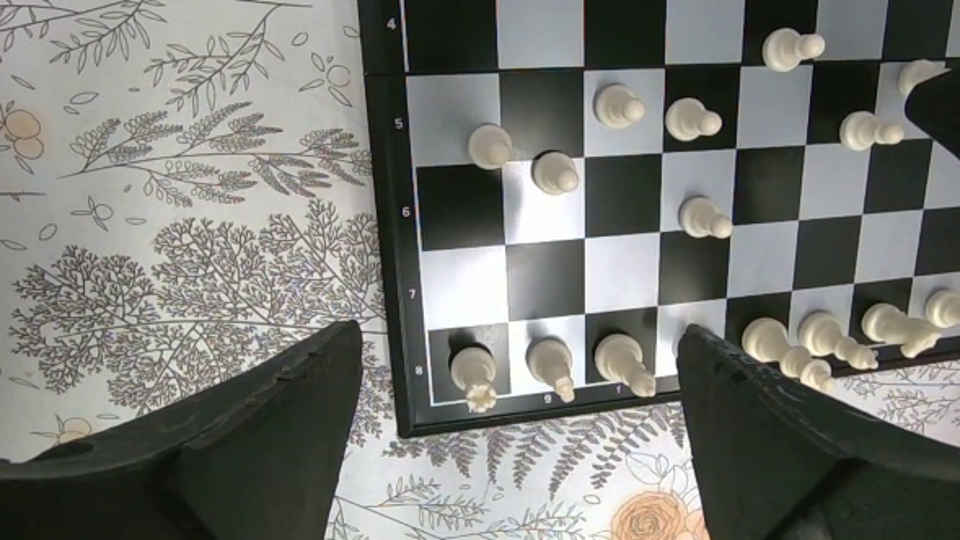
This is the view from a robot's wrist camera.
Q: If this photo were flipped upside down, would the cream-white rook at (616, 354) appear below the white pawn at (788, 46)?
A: no
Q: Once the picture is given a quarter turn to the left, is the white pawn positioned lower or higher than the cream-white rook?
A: higher
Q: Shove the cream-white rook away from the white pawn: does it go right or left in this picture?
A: left
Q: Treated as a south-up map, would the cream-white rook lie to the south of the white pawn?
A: no
